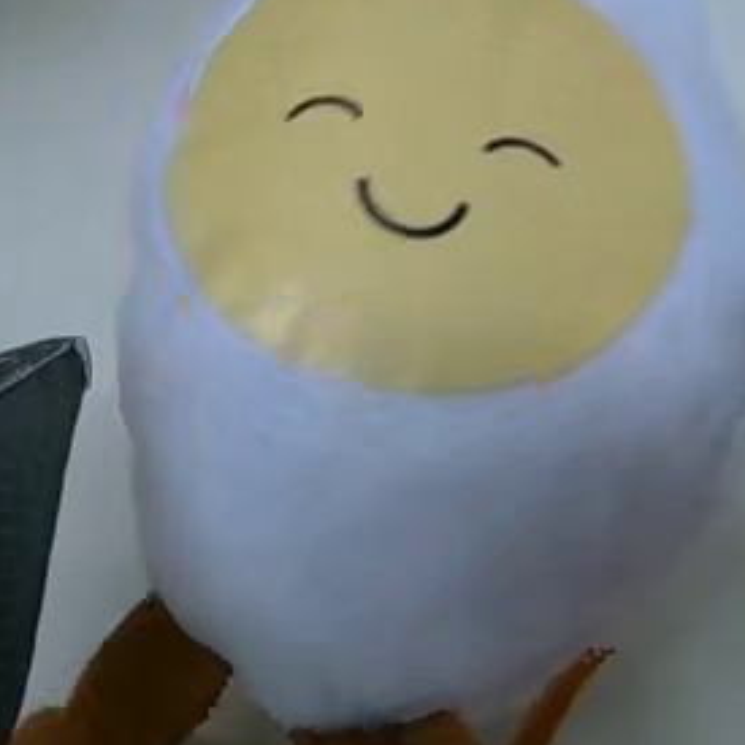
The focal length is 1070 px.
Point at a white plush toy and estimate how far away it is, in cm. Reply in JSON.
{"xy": [456, 304], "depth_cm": 8.6}
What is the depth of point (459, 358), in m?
0.08
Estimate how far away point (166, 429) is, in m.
0.09
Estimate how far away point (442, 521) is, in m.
0.08
